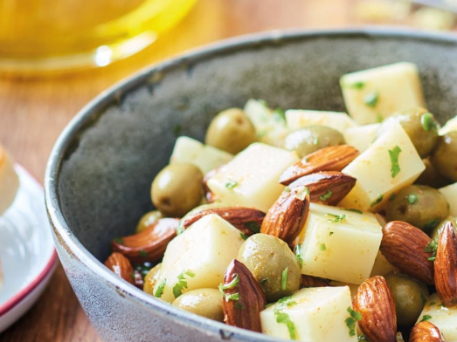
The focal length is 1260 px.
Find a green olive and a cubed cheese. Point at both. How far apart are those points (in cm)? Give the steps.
Green olive: at (272, 265), depth ≈ 29.8 cm
Cubed cheese: at (312, 317), depth ≈ 28.0 cm
Offset in the image plane ≈ 1.5 cm
Depth offset = 29.8 - 28.0 = 1.8 cm
Straight-line distance = √(offset in the image plane² + depth offset²) = √(1.5² + 1.8²) = 2.3 cm
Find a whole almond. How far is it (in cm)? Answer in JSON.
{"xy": [450, 267], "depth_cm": 30.2}
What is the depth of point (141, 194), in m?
0.372
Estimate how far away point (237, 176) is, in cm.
33.5
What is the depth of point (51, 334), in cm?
34.4
